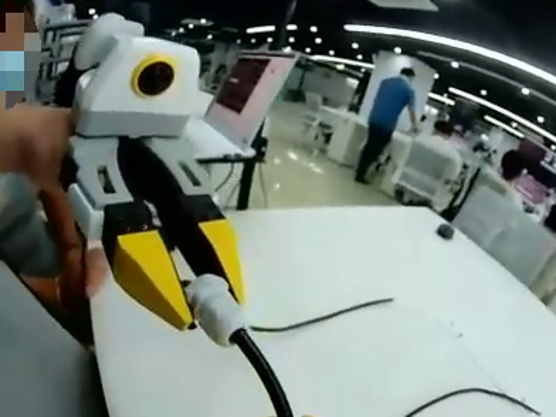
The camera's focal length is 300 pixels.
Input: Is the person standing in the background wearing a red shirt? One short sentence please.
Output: No, the shirt is blue.
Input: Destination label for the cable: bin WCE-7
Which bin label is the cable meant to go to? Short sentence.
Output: The cable goes to bin WCE-7.
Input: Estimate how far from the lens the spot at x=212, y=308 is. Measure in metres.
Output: Depth: 0.114 meters.
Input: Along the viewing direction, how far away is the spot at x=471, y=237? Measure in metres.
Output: The camera is 1.101 meters from the spot at x=471, y=237.
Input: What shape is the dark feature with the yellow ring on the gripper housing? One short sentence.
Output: It's round.
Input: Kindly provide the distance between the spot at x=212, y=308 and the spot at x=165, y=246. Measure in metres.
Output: They're about 0.038 meters apart.
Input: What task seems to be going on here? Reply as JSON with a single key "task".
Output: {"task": "gripping a white fitting on a cable above a table"}
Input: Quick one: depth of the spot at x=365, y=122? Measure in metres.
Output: 4.028 meters from the camera.
